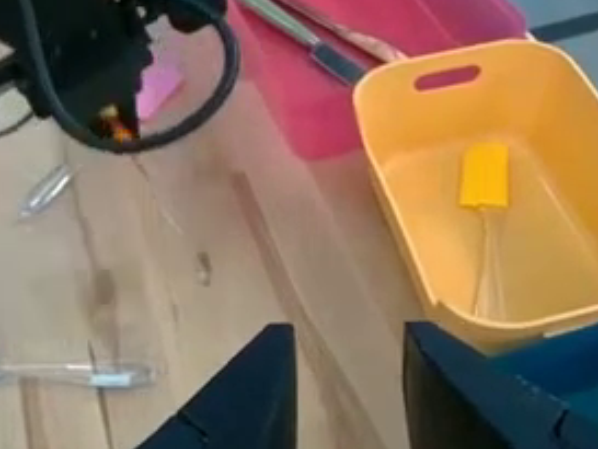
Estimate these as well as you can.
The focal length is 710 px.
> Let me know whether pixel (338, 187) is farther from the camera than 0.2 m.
yep
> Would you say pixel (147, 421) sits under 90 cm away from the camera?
yep
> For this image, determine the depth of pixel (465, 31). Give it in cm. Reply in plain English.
The camera sees pixel (465, 31) at a depth of 58.2 cm.
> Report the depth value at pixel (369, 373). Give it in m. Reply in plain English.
Pixel (369, 373) has a depth from the camera of 0.413 m.
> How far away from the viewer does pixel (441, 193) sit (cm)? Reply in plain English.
Along the camera's viewing axis, pixel (441, 193) is 49.0 cm out.
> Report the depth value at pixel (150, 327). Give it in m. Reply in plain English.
Seen from the camera, pixel (150, 327) lies at a depth of 0.439 m.
